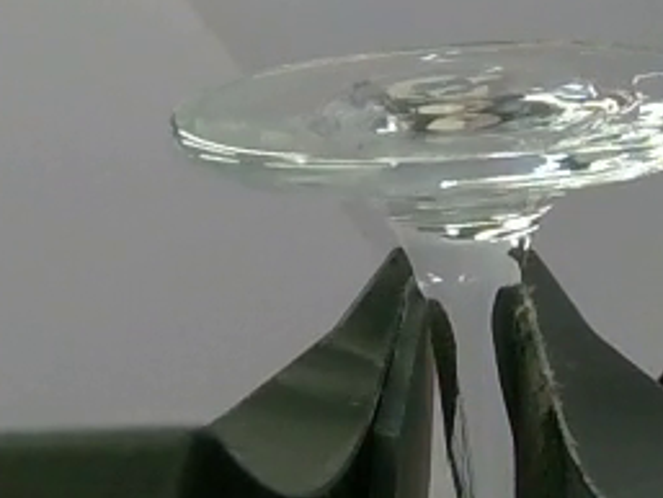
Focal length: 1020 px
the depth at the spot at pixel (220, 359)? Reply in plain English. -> The camera is 93.6 cm from the spot at pixel (220, 359).
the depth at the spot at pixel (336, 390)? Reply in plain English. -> The camera is 9.4 cm from the spot at pixel (336, 390).
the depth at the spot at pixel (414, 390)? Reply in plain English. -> The camera is 10.3 cm from the spot at pixel (414, 390).
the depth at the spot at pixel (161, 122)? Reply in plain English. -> The camera is 96.9 cm from the spot at pixel (161, 122).
